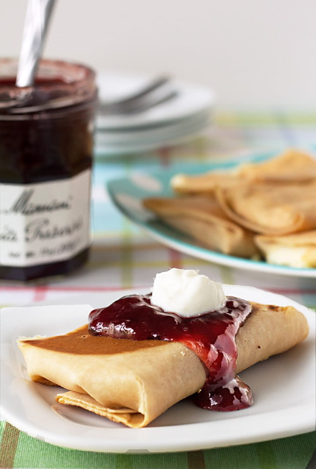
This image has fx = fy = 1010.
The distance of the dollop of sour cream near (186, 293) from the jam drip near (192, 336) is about 0.017 m.
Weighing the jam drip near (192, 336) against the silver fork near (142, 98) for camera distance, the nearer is the jam drip.
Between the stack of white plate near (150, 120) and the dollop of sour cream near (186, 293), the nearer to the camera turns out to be the dollop of sour cream.
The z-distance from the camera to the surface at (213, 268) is 0.528 m.
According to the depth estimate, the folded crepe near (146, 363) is 0.355 m from the camera.
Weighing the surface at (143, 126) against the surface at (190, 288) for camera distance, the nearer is the surface at (190, 288).
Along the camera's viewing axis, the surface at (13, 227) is 0.484 m out.
